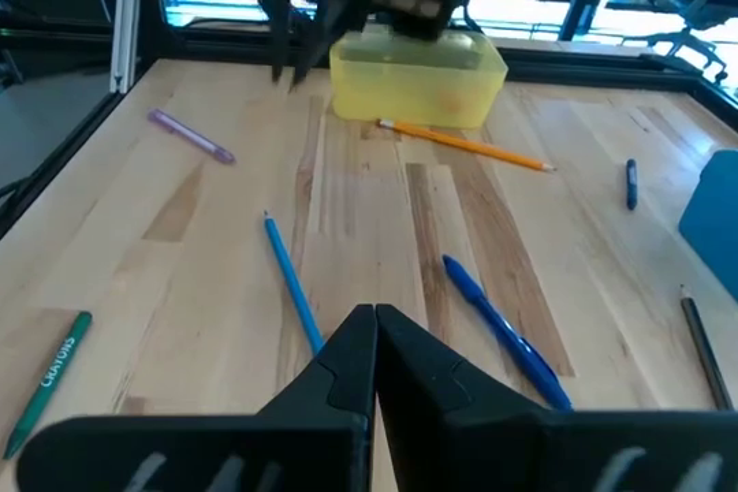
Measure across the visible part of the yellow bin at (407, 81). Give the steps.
True size: about 17.7 cm
Edge pixels: (331, 71), (503, 82)
Size in pixels = sqrt((503 - 331)^2 + (82 - 71)^2) = 172 px
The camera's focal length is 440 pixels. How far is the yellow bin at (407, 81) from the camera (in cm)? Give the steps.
Distance = focal length * true size / size in pixels = 440 * 17.7 / 172 = 45.3 cm
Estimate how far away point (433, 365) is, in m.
0.07
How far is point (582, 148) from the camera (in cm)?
47.2
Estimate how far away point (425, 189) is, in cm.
40.3
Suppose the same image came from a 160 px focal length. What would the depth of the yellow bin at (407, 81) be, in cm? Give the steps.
Distance = focal length * true size / size in pixels = 160 * 17.7 / 172 = 16.5 cm
